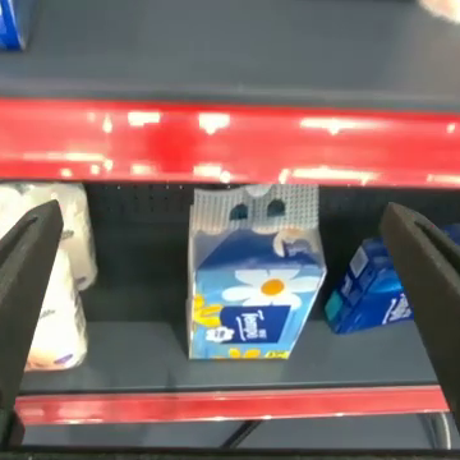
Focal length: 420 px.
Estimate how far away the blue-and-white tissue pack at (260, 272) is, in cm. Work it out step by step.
Physical size ~ 13.8 cm
Edge pixels: (189, 272), (325, 272)
Size in the image = 325 - 189 = 136 px
Depth = focal length * physical size / size in the image = 420 * 13.8 / 136 = 42.6 cm
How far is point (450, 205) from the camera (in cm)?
71.5
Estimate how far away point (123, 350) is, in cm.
57.3
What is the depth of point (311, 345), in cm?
58.5
